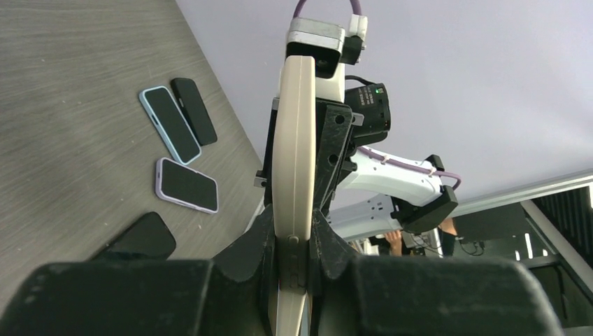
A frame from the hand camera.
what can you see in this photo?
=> phone-like items, a wooden surface, robot arm, gripper
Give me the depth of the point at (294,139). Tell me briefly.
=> Close to 94 millimetres.
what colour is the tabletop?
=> greyish brown
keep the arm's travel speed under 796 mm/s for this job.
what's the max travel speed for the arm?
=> 796 mm/s
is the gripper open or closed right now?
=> closed on something
